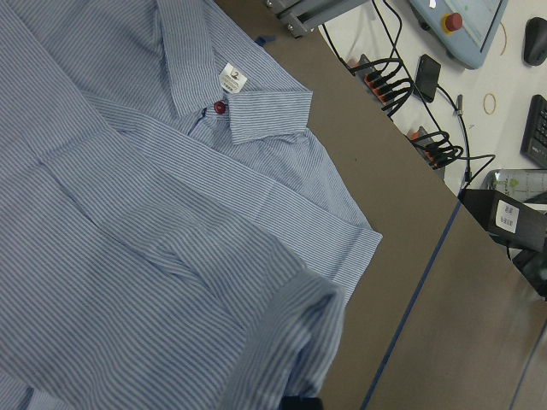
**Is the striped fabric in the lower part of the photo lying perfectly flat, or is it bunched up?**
The striped fabric is bunched up into raised folds.

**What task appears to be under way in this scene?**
Handling or folding a garment

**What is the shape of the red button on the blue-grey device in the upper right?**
Round

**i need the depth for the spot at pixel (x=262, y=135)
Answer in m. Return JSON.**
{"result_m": 0.410}

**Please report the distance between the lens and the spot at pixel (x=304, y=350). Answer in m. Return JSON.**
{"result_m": 0.172}

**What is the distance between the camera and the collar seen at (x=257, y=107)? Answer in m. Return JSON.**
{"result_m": 0.409}

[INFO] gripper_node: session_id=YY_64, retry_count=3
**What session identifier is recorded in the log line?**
YY_64

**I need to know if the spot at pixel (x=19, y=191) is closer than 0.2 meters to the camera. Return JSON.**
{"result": false}

